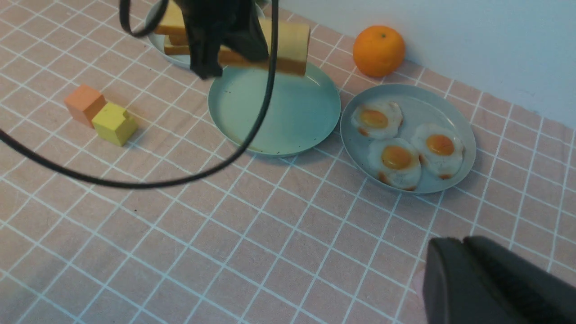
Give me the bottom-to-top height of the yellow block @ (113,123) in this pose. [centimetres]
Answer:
Its top is 3.6 centimetres up.
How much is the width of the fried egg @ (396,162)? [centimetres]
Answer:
That'd be about 7.0 centimetres.
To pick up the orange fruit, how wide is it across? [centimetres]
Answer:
roughly 7.8 centimetres
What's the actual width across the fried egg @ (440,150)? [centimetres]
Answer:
Approximately 7.4 centimetres.
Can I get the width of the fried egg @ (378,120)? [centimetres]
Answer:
Roughly 7.7 centimetres.
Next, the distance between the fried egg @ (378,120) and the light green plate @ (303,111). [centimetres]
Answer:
10.9 centimetres
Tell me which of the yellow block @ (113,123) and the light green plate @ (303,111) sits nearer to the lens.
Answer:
The yellow block is nearer.
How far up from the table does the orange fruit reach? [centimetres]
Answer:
I'd say 5.9 centimetres.
